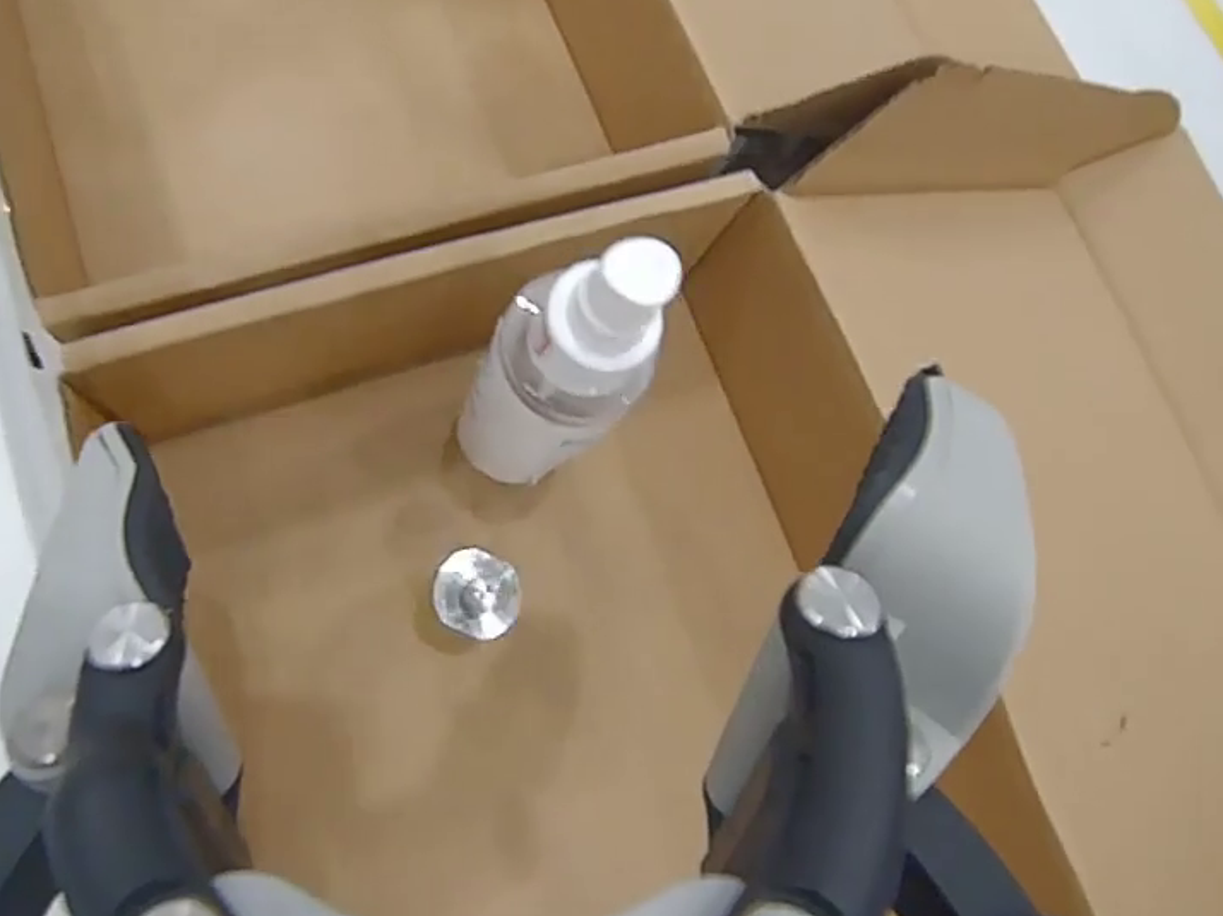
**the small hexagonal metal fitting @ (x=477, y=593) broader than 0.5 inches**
yes

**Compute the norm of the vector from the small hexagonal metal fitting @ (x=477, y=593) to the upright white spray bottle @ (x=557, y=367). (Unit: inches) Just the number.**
4.3

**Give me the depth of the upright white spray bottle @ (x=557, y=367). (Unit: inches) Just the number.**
7.4

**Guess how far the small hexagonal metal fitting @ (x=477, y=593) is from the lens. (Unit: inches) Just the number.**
10.5

